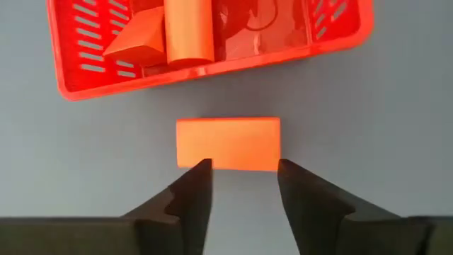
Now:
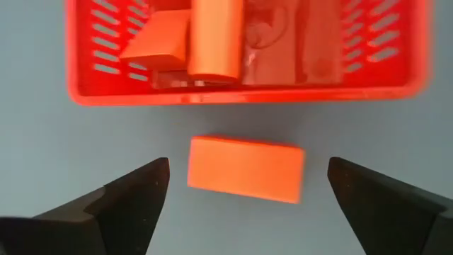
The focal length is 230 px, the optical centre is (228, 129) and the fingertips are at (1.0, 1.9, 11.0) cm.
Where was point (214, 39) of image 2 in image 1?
[184, 27]
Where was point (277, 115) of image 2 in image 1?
[256, 89]
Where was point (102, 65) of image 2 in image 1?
[89, 65]
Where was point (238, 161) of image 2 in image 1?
[219, 138]
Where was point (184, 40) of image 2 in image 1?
[160, 33]
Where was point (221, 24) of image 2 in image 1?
[189, 13]
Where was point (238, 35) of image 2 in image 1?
[209, 22]
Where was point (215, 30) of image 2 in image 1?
[184, 19]
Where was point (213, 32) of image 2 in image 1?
[183, 21]
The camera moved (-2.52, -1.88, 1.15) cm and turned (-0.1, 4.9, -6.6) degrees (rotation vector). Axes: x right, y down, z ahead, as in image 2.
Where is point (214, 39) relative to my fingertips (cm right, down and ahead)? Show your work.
Same point in image 1: (184, 27)
Lens distortion: small
Without the rotation = (184, 27) rotated by (0.1, -4.9, 6.6) degrees = (176, 19)
Shift in x = 176 - 214 = -38 px
Pixels from centre = 176 - 228 = -52 px
Depth = (focal length · move right - pixels from centre · move ahead) / shift = (230 · (-2.52) - (-52) · 1.15) / (-38) = (-579.6 - (-59.8)) / (-38) = -519.8 / (-38) = 13.7 cm
Right of the camera = (x - centre x) · depth / focal length = (214 - 228) · 13.7 / 230 = -0.8 cm
Down from the camera = (y - centre y) · depth / focal length = (39 - 129) · 13.7 / 230 = -5.4 cm
From the fingertips = (right, down, depth) - fingertips = (-0.8, -5.4, 13.7) - (1.0, 1.9, 11.0) = (-1.8, -7.3, 2.7) cm
Between the fingers? no
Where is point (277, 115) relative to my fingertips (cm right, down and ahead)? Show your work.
Same point in image 1: (256, 89)
Lens distortion: small
Without the rotation = (256, 89) rotated by (0.1, -4.9, 6.6) degrees = (241, 91)
Shift in x = 241 - 277 = -36 px
Pixels from centre = 241 - 228 = 13 px
Depth = (focal length · move right - pixels from centre · move ahead) / shift = (230 · (-2.52) - 13 · 1.15) / (-36) = (-579.6 - 14.95) / (-36) = -594.55 / (-36) = 16.5 cm
Right of the camera = (x - centre x) · depth / focal length = (277 - 228) · 16.5 / 230 = 3.5 cm
Down from the camera = (y - centre y) · depth / focal length = (115 - 129) · 16.5 / 230 = -1.0 cm
From the fingertips = (right, down, depth) - fingertips = (3.5, -1.0, 16.5) - (1.0, 1.9, 11.0) = (2.5, -2.9, 5.5) cm
Between the fingers? no
